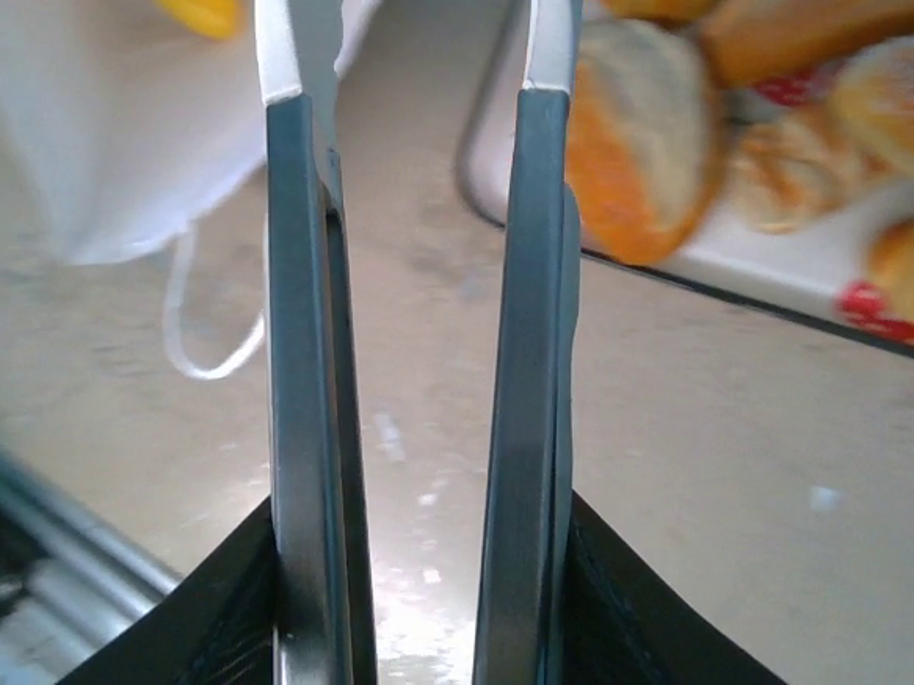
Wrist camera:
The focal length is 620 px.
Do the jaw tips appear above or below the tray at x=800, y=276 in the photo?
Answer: below
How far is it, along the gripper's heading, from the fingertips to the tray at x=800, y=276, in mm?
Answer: 241 mm
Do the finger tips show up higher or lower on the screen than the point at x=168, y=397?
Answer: lower
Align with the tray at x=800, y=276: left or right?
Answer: right
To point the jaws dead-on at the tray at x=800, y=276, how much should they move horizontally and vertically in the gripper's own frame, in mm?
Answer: 211 mm right / 70 mm down
